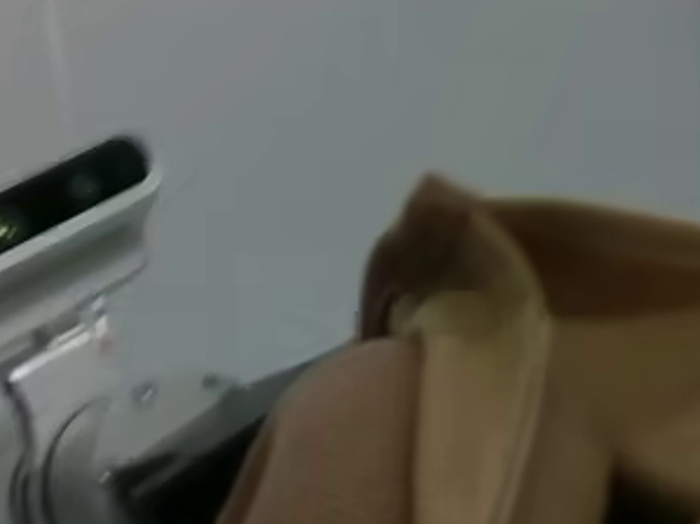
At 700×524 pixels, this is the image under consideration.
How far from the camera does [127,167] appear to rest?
0.386m

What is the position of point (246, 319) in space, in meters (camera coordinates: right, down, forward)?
(-0.062, 0.034, 0.854)

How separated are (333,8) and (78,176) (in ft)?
1.621

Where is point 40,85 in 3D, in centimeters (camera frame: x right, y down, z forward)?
(-17.3, -10.0, 81.8)

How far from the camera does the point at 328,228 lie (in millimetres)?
861

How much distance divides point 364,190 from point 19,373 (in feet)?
1.621

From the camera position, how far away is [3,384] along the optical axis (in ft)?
1.273

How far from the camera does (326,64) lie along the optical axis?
0.853m

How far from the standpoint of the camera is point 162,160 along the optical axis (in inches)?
32.90

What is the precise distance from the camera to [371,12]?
0.857 meters

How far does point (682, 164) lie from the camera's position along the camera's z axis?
0.910m

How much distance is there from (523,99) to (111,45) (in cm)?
25.2

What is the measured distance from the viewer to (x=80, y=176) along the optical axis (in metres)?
0.379

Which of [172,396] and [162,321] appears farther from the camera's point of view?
[162,321]

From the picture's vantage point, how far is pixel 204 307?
33.37 inches

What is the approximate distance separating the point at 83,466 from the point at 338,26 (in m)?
0.537

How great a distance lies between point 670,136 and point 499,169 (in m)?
0.119

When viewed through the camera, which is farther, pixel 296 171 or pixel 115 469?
pixel 296 171

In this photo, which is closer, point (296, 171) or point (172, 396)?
point (172, 396)

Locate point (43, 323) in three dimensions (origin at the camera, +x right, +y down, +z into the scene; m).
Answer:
(-0.081, 0.017, 0.385)

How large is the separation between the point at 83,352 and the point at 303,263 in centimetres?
46.9
